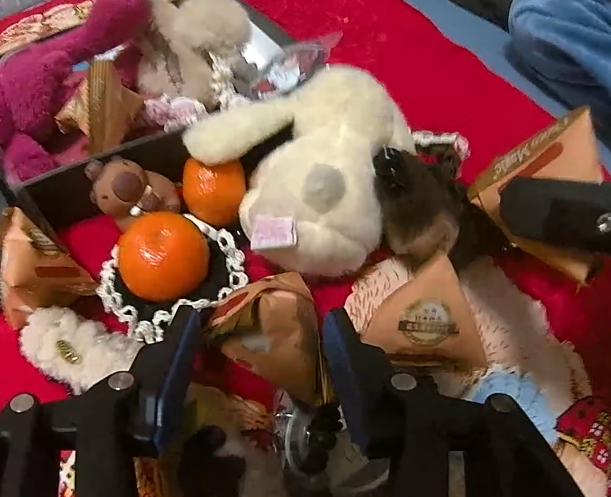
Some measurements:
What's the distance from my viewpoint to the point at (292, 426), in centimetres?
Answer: 11.7 cm
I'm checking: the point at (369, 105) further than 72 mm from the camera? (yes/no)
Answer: Yes
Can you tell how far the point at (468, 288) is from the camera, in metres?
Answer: 0.159 m
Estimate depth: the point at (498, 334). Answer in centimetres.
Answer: 14.5 cm
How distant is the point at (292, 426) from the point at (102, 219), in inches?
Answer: 5.4 in
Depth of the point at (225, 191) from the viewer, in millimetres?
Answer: 152 mm
